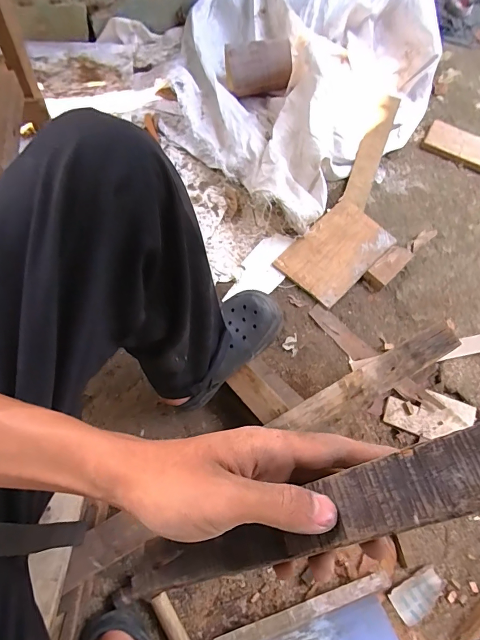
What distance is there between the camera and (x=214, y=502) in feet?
0.584

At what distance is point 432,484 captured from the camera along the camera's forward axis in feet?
0.572

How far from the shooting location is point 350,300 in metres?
0.905

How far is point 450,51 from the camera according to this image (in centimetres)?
131.8

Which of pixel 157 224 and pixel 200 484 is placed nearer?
pixel 200 484

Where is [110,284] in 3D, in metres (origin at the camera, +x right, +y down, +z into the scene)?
(-0.111, -0.030, 0.328)

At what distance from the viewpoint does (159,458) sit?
20.6cm

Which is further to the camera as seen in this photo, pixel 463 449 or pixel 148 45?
pixel 148 45

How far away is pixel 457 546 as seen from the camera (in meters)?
0.702

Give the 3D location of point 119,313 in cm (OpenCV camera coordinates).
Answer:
(-11.5, -0.6, 36.4)

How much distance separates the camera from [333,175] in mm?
1033

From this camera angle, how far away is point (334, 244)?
0.948 meters

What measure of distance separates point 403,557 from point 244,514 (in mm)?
671

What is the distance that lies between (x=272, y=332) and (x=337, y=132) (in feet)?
2.063

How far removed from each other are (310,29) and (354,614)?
55.99 inches

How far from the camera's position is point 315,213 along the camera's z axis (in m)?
0.889

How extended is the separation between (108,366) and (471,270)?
88.0 centimetres

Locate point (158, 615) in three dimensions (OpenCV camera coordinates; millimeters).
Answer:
(-133, 486, 597)

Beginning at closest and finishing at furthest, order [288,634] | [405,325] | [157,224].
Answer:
[157,224] < [288,634] < [405,325]

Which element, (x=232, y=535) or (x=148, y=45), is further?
(x=148, y=45)

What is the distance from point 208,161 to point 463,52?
98.0 cm

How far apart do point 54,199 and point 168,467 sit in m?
0.222

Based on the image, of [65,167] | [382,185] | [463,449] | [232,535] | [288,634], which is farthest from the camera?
[382,185]
